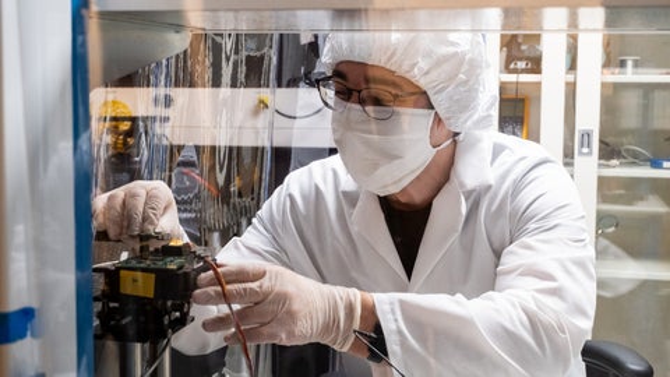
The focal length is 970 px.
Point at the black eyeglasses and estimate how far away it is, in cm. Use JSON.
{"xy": [366, 98], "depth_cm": 130.3}
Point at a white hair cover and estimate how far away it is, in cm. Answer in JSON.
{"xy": [429, 69], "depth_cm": 130.9}
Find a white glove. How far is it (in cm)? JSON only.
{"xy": [281, 306], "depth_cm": 119.7}
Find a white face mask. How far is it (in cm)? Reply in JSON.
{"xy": [384, 147], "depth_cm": 132.7}
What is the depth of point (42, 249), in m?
0.965
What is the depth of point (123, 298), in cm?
108.1
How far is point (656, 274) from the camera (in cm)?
157.4
